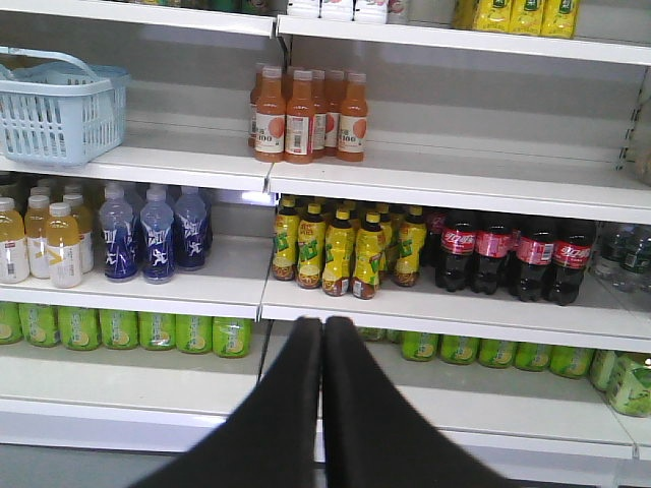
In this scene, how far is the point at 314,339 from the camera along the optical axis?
0.103m

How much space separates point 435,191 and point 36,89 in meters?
0.750

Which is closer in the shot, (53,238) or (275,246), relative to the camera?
(53,238)

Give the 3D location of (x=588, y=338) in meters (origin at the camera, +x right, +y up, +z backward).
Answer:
(0.590, -0.243, -1.129)

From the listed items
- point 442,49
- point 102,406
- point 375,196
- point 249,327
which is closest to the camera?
point 375,196

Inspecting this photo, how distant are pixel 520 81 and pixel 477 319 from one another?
0.603 meters

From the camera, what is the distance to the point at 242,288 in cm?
118.6

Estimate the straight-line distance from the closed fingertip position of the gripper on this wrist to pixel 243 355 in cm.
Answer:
128.8

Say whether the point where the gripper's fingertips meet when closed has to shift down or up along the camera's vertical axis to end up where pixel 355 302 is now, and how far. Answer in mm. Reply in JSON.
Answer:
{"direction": "down", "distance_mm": 139}

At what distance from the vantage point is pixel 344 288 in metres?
1.176

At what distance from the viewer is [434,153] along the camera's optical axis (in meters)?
1.325

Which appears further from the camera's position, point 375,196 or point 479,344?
point 479,344

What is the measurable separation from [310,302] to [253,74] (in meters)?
0.591

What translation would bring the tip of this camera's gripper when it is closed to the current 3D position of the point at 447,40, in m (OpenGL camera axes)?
(0.218, 0.364, -0.771)

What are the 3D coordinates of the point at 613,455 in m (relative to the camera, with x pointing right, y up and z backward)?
(0.670, -0.523, -1.166)

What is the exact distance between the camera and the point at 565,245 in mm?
1176

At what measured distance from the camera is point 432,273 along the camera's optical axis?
4.339ft

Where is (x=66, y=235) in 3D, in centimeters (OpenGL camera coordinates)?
(-54.2, -1.3, -107.5)

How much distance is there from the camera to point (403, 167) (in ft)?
3.824

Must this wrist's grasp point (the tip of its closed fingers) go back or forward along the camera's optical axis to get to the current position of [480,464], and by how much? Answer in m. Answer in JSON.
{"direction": "back", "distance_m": 0.056}

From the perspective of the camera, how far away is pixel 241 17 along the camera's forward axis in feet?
2.911

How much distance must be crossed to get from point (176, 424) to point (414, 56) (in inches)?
41.02

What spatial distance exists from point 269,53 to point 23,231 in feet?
2.277

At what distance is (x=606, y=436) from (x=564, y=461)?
0.114m

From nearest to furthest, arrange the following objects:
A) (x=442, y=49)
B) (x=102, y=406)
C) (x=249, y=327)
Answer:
(x=102, y=406), (x=442, y=49), (x=249, y=327)

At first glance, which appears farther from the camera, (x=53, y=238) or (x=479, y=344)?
(x=479, y=344)

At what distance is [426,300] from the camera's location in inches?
47.31
